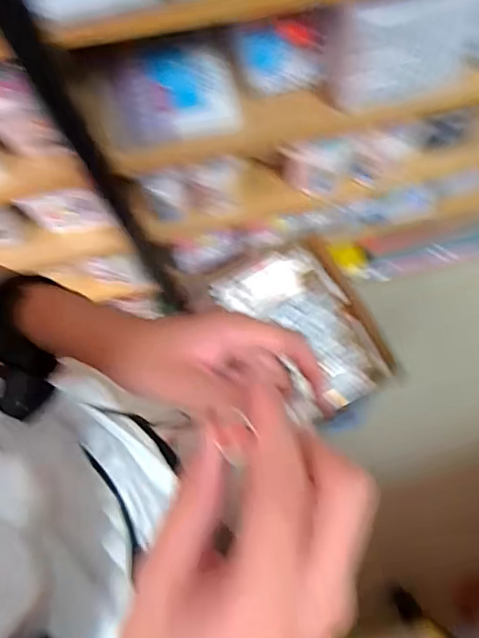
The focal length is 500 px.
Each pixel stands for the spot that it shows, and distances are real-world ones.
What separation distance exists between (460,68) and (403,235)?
64.1cm

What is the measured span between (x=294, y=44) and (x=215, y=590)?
0.61 metres

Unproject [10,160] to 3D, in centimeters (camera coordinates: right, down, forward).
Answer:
(-27.7, -19.5, 61.2)

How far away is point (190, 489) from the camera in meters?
0.18

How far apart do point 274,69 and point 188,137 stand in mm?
141

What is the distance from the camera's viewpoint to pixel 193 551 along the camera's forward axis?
6.93 inches

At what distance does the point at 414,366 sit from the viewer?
3.983 feet

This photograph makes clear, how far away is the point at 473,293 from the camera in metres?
1.25

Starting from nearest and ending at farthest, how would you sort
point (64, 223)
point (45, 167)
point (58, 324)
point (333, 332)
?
point (58, 324) < point (45, 167) < point (64, 223) < point (333, 332)

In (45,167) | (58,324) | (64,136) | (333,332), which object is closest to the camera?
(58,324)

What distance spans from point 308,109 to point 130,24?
0.951 feet

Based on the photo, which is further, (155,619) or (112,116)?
(112,116)

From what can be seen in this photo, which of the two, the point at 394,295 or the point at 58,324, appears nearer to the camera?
the point at 58,324

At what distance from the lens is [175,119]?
615 millimetres

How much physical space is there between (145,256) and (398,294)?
715mm

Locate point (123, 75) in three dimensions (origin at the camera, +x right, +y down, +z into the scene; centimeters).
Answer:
(-14.3, -30.4, 61.2)

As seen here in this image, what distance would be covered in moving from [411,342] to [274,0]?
0.95 m

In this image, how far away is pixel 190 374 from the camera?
0.956 feet

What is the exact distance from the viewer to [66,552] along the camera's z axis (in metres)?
0.32

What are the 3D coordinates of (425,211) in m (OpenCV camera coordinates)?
(0.389, -0.225, 1.006)

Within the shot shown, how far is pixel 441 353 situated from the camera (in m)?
1.23

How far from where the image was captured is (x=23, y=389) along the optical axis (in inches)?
13.31

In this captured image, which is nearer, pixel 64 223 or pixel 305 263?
pixel 64 223
